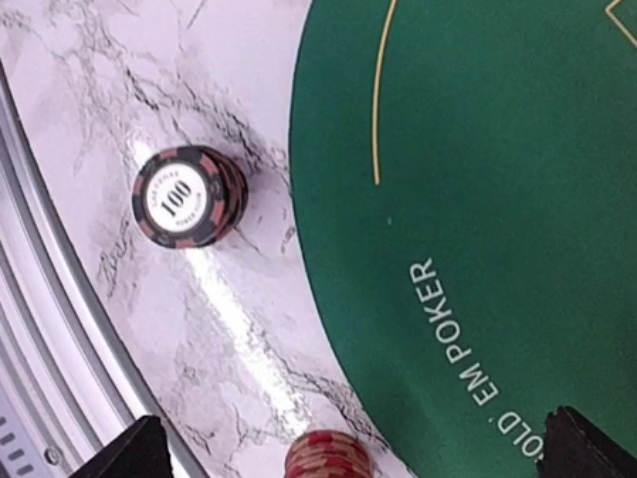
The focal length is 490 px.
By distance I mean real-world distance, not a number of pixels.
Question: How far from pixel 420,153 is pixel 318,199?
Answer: 1.9 in.

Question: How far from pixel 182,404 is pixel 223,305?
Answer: 2.2 in.

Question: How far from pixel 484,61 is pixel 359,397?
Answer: 6.3 in.

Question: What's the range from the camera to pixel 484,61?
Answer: 7.9 in.

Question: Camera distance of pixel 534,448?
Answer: 7.8 in.

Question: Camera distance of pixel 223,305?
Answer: 8.6 in.

